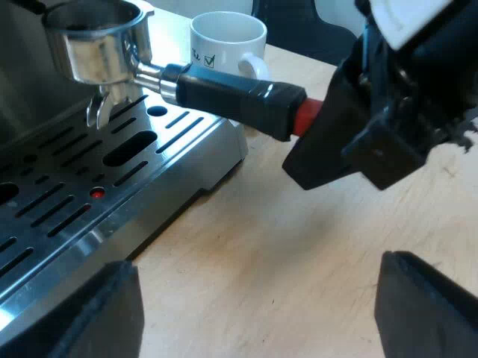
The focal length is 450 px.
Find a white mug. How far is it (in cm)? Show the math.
Pixel: (228, 45)
Edges: (190, 37), (264, 47)
Span in pixels = √((264 − 190)² + (47 − 37)²) = 75 px
Real span ≈ 7.6 cm
Distance = focal length × real span / span in pixels = 450 × 7.6 / 75 = 45.6 cm
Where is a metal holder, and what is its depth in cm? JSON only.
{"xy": [97, 45], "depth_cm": 25.8}
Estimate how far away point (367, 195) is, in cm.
43.7
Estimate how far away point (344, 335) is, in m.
0.321
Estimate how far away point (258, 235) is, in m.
0.386
